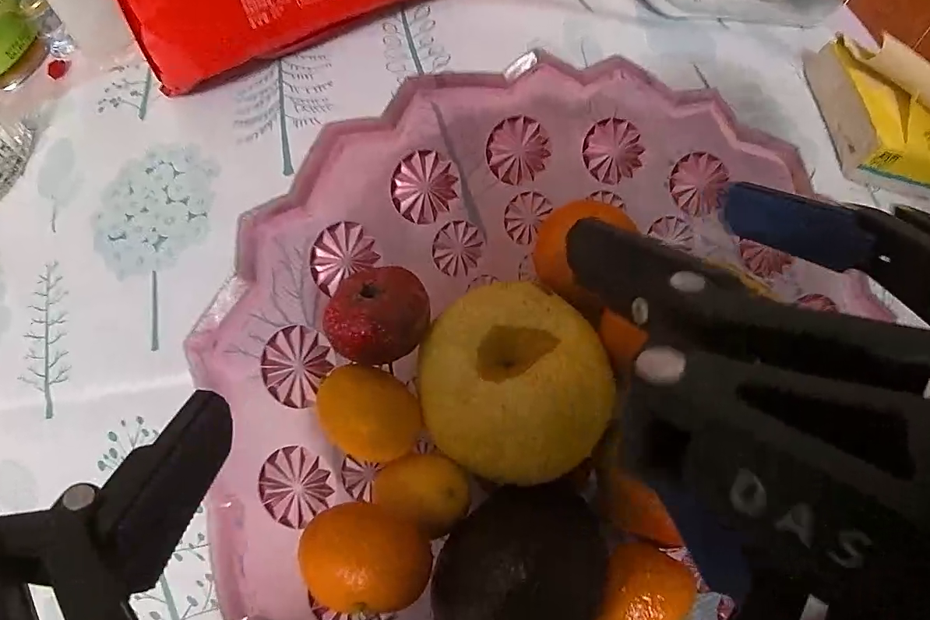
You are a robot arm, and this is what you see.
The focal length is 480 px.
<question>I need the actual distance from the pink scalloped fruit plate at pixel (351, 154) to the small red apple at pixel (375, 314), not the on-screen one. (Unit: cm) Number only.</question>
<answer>6.0</answer>
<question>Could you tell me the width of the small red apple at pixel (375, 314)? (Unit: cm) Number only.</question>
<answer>3.3</answer>
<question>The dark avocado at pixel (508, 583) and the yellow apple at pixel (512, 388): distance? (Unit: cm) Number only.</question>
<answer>5.9</answer>
